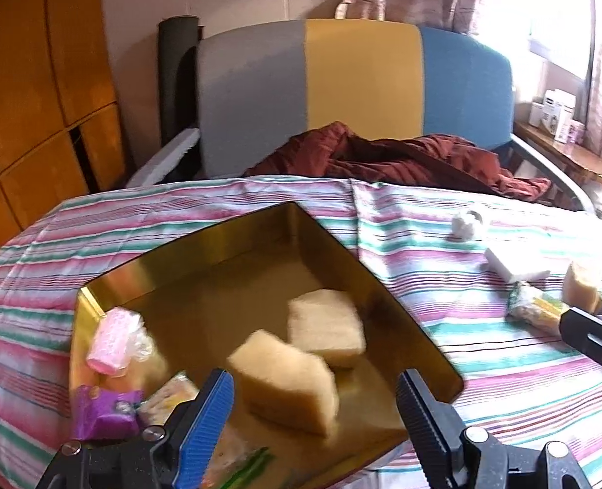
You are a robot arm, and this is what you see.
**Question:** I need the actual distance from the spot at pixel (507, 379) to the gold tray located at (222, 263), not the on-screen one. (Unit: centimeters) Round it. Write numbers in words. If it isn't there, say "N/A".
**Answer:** thirty-three centimetres

